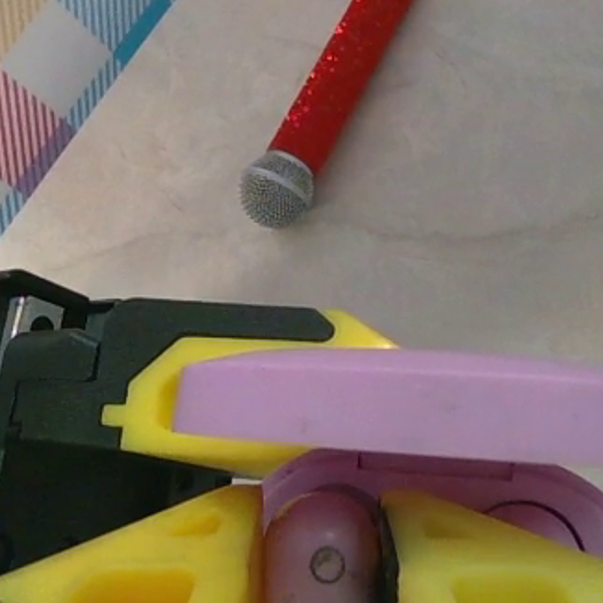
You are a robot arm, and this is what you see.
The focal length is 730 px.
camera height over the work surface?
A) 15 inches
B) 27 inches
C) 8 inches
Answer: A
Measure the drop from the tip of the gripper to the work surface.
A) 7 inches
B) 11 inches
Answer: B
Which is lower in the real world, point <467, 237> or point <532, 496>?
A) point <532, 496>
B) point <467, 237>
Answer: B
